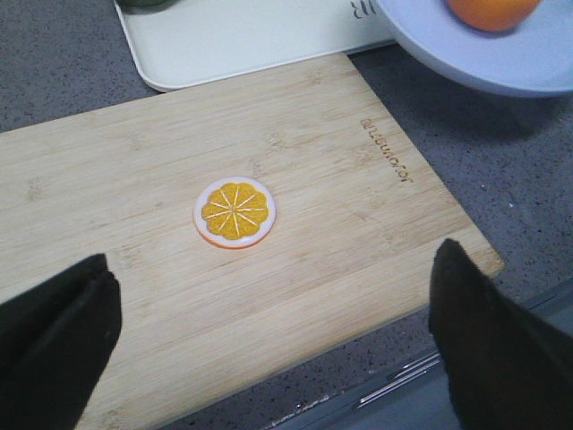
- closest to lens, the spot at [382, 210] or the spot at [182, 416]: spot at [182, 416]
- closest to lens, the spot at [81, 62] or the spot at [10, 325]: spot at [10, 325]
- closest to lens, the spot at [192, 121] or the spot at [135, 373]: spot at [135, 373]
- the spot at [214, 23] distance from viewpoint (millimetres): 451
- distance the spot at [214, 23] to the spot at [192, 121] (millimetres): 149
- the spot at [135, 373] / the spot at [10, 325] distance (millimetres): 200
